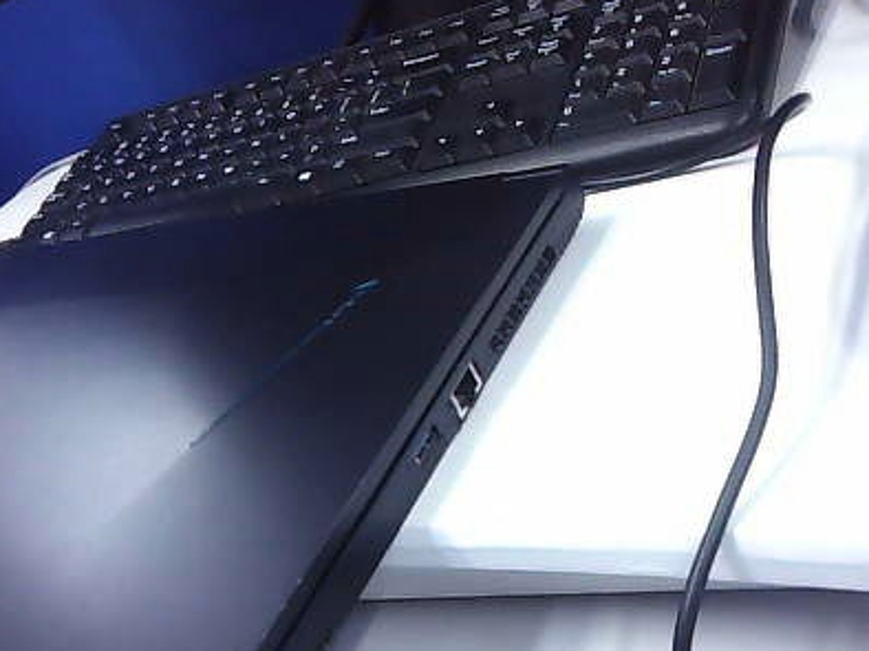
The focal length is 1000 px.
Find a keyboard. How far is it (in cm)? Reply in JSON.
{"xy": [631, 67], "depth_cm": 41.1}
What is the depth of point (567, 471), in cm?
26.9
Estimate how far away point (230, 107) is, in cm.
57.9
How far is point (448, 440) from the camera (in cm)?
29.4
